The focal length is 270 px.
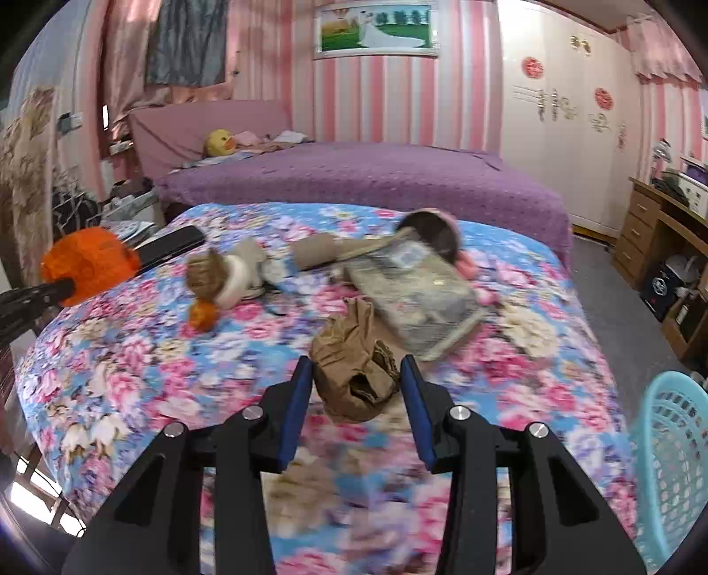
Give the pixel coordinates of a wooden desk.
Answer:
(663, 230)

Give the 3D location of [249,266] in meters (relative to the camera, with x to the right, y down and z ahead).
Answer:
(-0.112, -0.025, 0.276)

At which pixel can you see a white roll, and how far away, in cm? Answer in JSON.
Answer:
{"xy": [225, 276], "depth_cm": 24.6}

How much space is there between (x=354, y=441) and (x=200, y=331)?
0.575ft

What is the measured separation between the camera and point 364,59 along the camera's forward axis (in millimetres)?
2078

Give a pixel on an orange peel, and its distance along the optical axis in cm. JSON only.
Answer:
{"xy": [203, 315], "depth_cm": 22.2}

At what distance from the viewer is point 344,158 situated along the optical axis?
1.286 meters

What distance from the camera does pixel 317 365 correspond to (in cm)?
11.3

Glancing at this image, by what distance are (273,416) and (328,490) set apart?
0.087 metres

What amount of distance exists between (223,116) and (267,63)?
3.748 ft

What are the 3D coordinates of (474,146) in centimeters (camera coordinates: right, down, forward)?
(123.4, -148.5, 233.0)

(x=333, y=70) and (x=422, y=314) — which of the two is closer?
(x=422, y=314)

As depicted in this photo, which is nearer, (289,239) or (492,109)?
(289,239)

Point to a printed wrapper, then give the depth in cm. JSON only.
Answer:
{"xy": [416, 296], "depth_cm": 24.0}

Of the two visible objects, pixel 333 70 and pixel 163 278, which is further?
pixel 333 70

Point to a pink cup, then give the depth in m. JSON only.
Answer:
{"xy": [436, 234], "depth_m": 0.278}

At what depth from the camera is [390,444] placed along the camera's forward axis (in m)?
0.147

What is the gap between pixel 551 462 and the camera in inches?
1.92

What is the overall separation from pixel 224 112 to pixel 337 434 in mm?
2479

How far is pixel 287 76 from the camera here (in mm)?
2334

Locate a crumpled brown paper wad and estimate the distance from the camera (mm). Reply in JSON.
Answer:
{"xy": [354, 371], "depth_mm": 106}

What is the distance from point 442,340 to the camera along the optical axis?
0.212m

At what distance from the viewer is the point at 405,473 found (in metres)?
0.131
